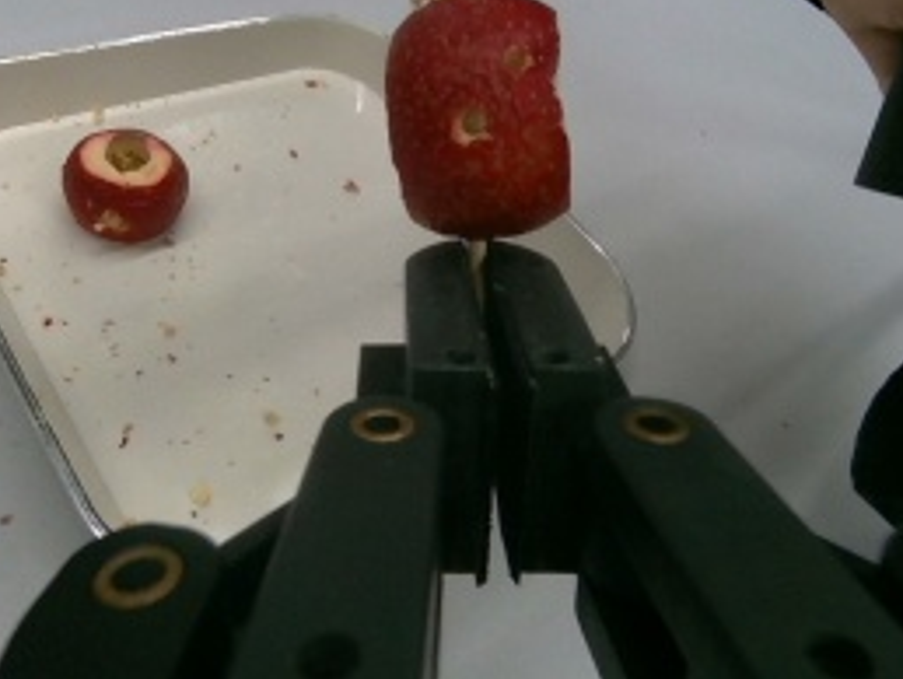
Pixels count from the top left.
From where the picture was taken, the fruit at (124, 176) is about 180 mm away.
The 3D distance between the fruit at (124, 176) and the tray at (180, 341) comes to 42 mm.
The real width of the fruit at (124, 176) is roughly 28 mm.
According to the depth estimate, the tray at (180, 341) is 177 mm from the camera.
